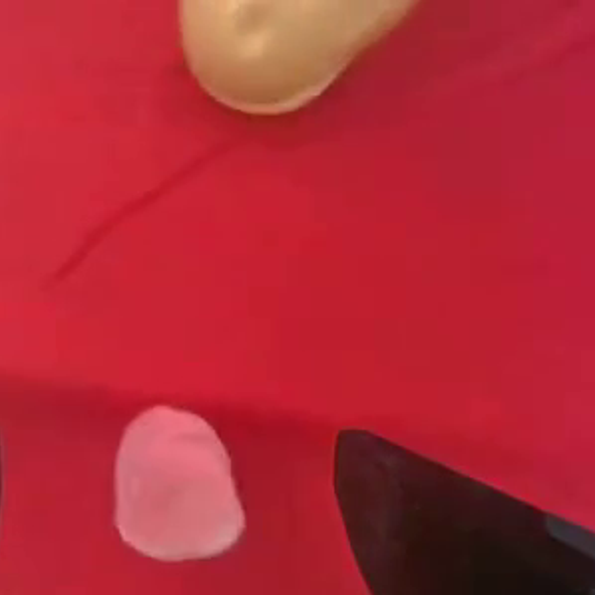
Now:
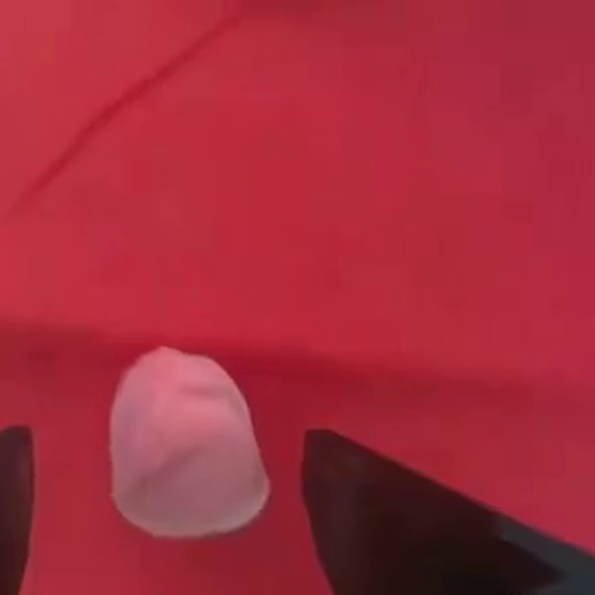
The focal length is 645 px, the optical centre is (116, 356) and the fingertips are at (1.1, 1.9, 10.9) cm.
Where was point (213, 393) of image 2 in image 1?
[201, 440]
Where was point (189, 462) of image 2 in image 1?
[178, 496]
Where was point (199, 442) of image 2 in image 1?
[188, 480]
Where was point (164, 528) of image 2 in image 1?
[158, 551]
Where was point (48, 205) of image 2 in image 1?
[71, 287]
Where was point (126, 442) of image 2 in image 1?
[126, 480]
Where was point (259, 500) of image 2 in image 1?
[236, 532]
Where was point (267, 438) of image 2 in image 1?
[244, 482]
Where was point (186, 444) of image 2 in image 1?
[176, 481]
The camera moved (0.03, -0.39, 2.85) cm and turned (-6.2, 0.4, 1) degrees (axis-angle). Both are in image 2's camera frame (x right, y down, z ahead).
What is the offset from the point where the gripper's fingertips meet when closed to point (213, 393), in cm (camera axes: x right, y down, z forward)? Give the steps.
Match in image 1: (201, 440)
Lens distortion: small
With the camera's turn undone = (201, 440) rotated by (6.2, -0.4, -1) degrees = (197, 368)
Shift in y = 368 - 393 = -25 px
Pixels from centre = 368 - 356 = 12 px
Depth = (focal length * move down - pixels from centre * move ahead) / shift = (645 * (-0.39) - 12 * 2.85) / (-25) = (-251.55 - 34.2) / (-25) = -285.75 / (-25) = 11.4 cm
Right of the camera = (x - centre x) * depth / focal length = (213 - 116) * 11.4 / 645 = 1.7 cm
Down from the camera = (y - centre y) * depth / focal length = (393 - 356) * 11.4 / 645 = 0.7 cm
Offset = (right, down, depth) - fingertips = (1.7, 0.7, 11.4) - (1.1, 1.9, 10.9) = (0.6, -1.2, 0.5) cm
Between the fingers? maybe
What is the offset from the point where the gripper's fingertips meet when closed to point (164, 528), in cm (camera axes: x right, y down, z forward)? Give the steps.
Match in image 1: (158, 551)
Lens distortion: small
With the camera's turn undone = (158, 551) rotated by (6.2, -0.4, -1) degrees = (155, 476)
Shift in y = 476 - 528 = -52 px
Pixels from centre = 476 - 356 = 120 px
Depth = (focal length * move down - pixels from centre * move ahead) / shift = (645 * (-0.39) - 120 * 2.85) / (-52) = (-251.55 - 342) / (-52) = -593.55 / (-52) = 11.4 cm
Right of the camera = (x - centre x) * depth / focal length = (164 - 116) * 11.4 / 645 = 0.8 cm
Down from the camera = (y - centre y) * depth / focal length = (528 - 356) * 11.4 / 645 = 3.0 cm
Offset = (right, down, depth) - fingertips = (0.8, 3.0, 11.4) - (1.1, 1.9, 10.9) = (-0.3, 1.1, 0.5) cm
Between the fingers? maybe
